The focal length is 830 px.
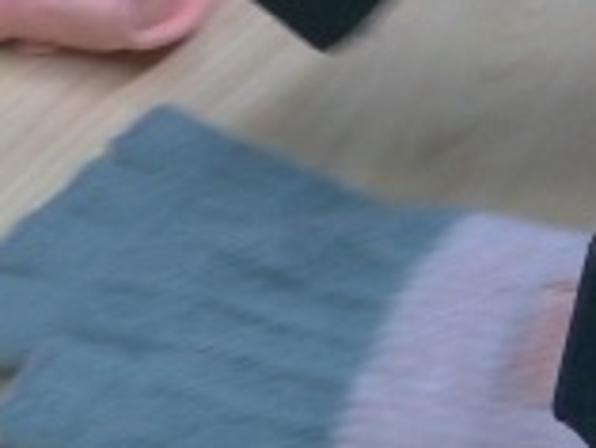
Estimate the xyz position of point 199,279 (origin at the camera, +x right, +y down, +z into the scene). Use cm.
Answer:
(-2.3, 1.3, 19.2)

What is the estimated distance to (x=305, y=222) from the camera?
0.672ft

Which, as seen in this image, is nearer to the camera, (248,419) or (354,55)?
(248,419)

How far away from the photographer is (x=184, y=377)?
0.167 meters

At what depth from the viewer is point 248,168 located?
0.233 metres

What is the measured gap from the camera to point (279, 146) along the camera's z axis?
264 millimetres

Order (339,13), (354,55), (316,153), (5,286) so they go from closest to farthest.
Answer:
(339,13), (5,286), (316,153), (354,55)

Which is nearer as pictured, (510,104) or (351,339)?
(351,339)

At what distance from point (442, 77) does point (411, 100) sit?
18mm

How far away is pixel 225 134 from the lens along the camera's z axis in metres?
0.244

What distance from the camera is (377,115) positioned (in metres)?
0.277

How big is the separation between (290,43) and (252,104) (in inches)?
1.74

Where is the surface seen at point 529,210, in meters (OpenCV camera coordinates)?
(0.060, -0.003, 0.240)

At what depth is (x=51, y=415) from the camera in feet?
0.529

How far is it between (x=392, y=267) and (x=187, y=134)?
8.6cm

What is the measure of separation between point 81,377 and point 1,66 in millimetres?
183

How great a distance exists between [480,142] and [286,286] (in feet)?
0.343

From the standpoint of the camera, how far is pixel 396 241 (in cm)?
18.9

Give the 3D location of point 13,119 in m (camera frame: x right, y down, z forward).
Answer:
(-0.100, -0.037, 0.279)

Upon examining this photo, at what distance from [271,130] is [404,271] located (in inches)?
4.10

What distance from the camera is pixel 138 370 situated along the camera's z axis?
16.9 centimetres

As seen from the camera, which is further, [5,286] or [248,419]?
[5,286]

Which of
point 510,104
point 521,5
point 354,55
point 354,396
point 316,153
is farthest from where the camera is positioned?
point 521,5
